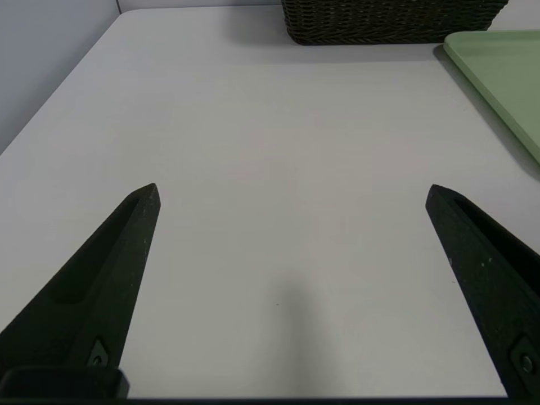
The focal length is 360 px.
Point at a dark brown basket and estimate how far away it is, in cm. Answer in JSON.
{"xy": [324, 21], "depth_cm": 41.2}
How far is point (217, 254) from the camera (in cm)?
21.8
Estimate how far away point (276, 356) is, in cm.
17.4
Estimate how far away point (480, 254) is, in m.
0.091
